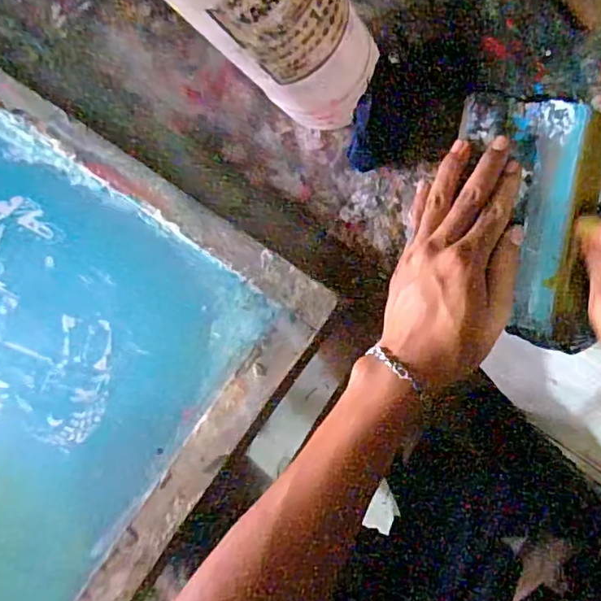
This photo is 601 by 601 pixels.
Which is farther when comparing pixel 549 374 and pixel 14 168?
pixel 549 374

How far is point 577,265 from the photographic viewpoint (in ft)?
1.118

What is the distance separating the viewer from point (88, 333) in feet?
1.568

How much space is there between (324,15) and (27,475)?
15.88 inches

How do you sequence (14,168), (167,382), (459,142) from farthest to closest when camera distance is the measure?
(14,168) → (167,382) → (459,142)

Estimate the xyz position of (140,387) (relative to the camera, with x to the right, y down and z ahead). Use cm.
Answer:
(-11.2, 6.6, 46.3)

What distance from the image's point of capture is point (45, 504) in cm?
48.0

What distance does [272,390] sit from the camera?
1.278 feet

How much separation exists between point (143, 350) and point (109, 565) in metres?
0.150

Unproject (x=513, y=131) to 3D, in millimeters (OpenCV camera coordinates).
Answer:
(148, -117, 356)

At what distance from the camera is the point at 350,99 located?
37.7 centimetres

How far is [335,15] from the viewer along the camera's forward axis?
32.3 cm

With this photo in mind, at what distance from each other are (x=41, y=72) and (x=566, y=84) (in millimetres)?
409

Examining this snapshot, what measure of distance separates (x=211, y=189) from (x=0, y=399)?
23.4cm

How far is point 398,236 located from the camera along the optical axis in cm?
40.3

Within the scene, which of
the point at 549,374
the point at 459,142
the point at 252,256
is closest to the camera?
the point at 459,142

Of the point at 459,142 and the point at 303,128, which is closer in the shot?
the point at 459,142

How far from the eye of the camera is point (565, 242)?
33.7 centimetres

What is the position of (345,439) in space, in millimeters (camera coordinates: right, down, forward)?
(30, 80, 323)

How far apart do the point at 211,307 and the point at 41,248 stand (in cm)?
14.8

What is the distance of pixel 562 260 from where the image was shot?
337 millimetres

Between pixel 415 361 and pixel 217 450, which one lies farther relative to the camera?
pixel 217 450

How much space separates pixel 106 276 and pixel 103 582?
8.61 inches
